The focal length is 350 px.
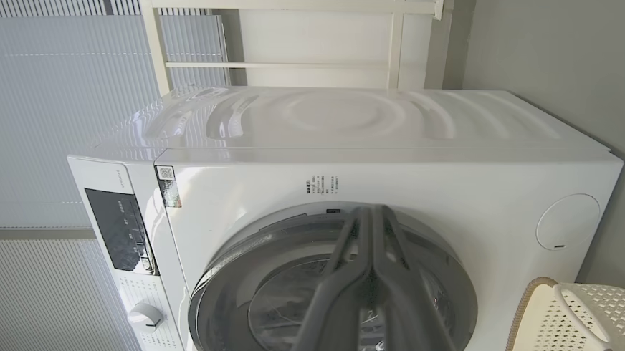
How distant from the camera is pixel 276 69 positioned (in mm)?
1218

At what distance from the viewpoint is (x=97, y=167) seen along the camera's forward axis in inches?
18.89

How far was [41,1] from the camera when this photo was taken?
123.2 centimetres

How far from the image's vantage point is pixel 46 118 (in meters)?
1.44

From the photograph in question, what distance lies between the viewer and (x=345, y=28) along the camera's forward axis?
1.16 m

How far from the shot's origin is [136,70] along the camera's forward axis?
4.348 ft

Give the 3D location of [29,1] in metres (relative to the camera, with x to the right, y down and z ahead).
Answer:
(-0.947, -0.584, 1.234)

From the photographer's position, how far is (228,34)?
1.19 m

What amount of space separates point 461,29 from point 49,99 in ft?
4.92

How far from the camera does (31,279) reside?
74.71 inches

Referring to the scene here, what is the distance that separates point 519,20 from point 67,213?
185.2 centimetres

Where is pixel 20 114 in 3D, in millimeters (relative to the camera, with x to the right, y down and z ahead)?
(-1110, -236, 1443)

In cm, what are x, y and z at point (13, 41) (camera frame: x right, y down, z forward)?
(-105.1, -47.5, 131.4)

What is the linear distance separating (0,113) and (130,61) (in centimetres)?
58.4

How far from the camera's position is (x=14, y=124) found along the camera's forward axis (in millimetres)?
1462
